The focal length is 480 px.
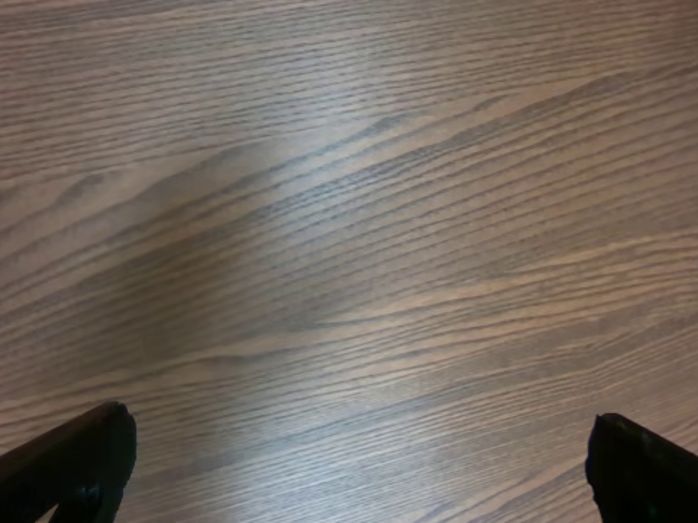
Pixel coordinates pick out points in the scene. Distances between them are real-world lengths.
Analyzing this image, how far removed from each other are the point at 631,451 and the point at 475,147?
0.27 metres

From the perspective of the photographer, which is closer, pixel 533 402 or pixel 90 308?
pixel 90 308

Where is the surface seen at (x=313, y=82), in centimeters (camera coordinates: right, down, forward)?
(-2.2, -11.1, 29.5)

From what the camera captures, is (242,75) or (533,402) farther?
(533,402)

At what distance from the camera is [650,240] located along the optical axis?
1.158 feet

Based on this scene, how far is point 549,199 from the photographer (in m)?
0.33

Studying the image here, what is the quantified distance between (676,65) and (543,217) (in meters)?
0.15

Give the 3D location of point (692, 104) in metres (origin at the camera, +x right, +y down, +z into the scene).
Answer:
(0.256, -0.117, 0.342)

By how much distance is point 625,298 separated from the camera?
357mm

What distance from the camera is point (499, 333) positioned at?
1.123ft

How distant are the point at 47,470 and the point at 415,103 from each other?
0.29 metres

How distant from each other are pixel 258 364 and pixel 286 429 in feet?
0.17

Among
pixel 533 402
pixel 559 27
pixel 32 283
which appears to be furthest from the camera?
pixel 533 402

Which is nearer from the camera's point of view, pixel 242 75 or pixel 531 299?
pixel 242 75

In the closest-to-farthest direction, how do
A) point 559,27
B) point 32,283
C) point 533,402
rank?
point 32,283 < point 559,27 < point 533,402

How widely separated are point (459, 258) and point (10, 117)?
0.930 feet

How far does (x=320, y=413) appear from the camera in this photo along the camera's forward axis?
12.92 inches

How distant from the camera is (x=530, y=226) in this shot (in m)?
0.33

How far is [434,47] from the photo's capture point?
305 millimetres

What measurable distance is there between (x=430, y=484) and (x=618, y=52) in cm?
34.0

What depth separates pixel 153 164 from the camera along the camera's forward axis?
287mm

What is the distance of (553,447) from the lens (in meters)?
0.37

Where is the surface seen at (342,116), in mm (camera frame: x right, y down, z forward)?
(-4, -92, 301)
